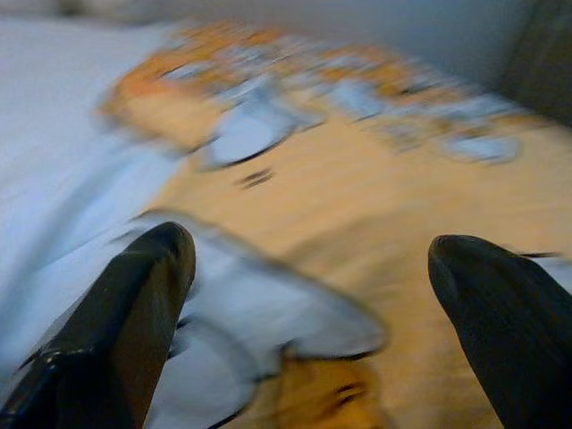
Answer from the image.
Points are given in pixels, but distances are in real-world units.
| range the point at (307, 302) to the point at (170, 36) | 0.924 meters |
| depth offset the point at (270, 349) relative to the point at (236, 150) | -0.095 meters |
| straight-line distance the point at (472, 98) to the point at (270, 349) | 0.795 meters |
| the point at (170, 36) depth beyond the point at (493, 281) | 0.900 meters |
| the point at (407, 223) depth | 0.322 meters |
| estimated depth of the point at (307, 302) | 0.300 meters |
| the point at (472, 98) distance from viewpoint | 0.837 meters |
